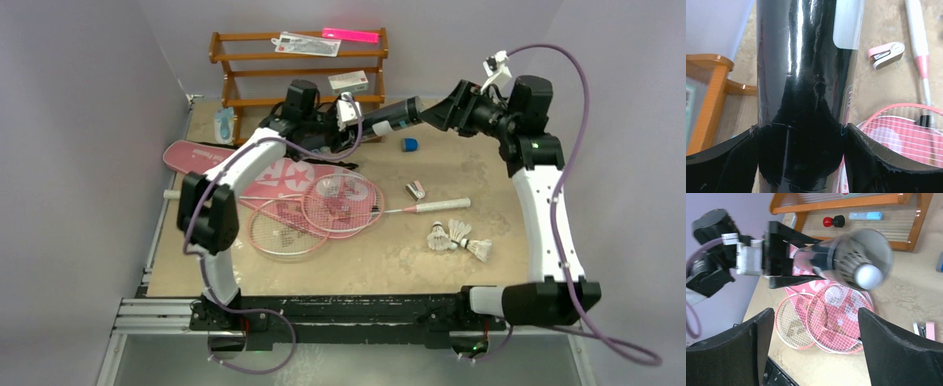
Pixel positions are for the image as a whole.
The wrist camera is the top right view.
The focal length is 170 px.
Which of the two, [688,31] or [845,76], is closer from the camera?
[845,76]

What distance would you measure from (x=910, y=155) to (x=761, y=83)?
27.9 cm

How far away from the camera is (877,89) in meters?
0.345

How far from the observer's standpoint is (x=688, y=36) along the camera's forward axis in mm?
370

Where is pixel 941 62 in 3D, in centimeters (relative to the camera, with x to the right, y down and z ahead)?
(24.5, -6.5, 32.7)

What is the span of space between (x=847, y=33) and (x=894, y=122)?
0.820ft

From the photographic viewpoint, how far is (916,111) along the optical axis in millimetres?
300

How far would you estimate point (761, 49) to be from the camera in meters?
0.097

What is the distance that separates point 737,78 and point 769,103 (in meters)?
0.399

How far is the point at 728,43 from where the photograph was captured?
0.475 meters

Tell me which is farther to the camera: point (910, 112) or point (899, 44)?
point (899, 44)

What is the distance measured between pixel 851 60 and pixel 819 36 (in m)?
0.027

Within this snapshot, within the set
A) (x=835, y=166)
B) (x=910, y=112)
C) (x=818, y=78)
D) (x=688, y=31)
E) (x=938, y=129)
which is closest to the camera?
(x=818, y=78)

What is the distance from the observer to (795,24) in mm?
86

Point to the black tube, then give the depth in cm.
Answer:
(803, 80), 9.3 cm

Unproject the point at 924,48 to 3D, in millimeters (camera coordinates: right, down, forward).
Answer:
(203, -88, 315)

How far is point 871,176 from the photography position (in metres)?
0.085

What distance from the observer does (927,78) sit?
305 mm
